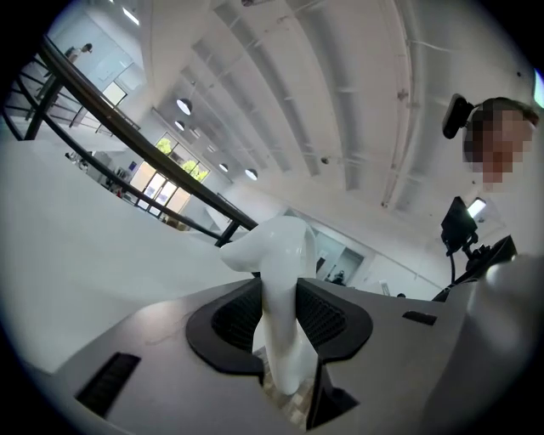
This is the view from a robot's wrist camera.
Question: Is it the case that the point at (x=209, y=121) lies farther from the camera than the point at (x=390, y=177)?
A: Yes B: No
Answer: A

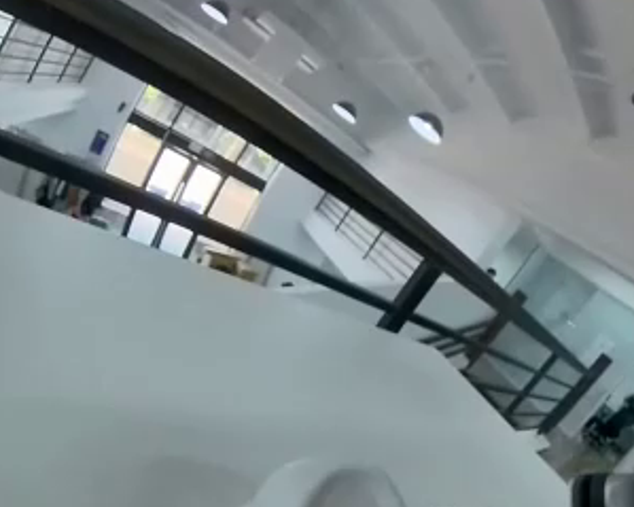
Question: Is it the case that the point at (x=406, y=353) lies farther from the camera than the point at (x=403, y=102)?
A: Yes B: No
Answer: B

